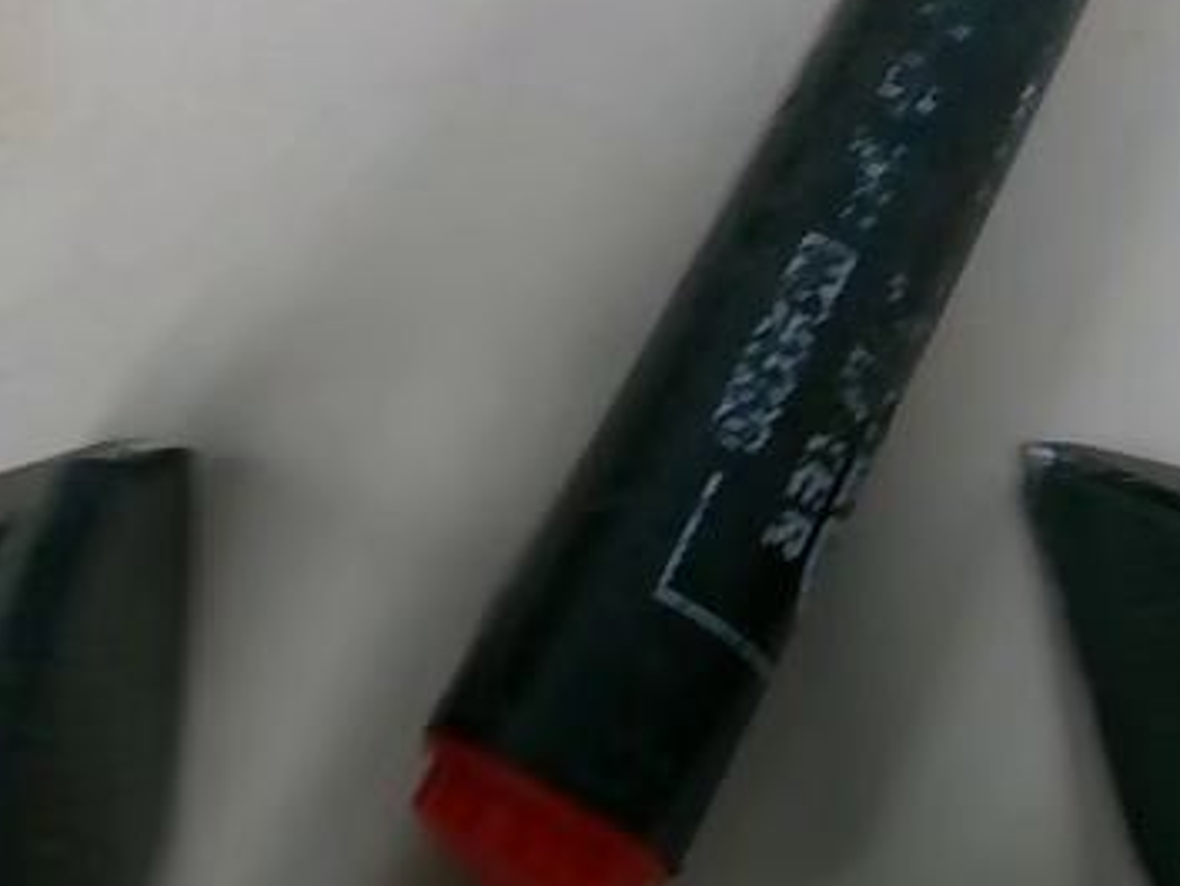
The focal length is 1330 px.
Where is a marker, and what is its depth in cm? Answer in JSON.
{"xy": [596, 710], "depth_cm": 7.7}
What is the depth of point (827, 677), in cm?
9.2
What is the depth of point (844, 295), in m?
0.087
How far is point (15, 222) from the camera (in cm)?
11.1
